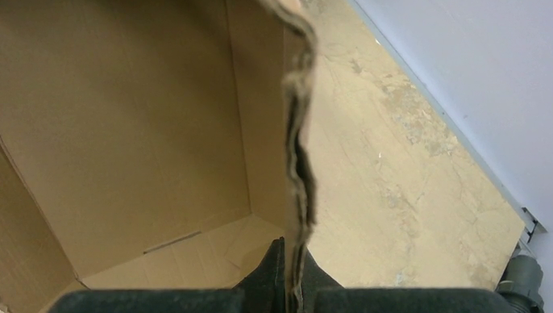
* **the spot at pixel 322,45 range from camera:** 50.9 centimetres.
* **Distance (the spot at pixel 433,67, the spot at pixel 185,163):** 43.4 centimetres.
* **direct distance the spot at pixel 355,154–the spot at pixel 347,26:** 20.1 centimetres.
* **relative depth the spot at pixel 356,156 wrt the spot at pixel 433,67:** -7.6 centimetres.
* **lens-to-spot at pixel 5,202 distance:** 26.4 centimetres.
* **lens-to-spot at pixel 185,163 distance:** 33.8 centimetres.
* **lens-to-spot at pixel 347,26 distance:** 53.5 centimetres.
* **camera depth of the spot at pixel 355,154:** 48.4 centimetres.
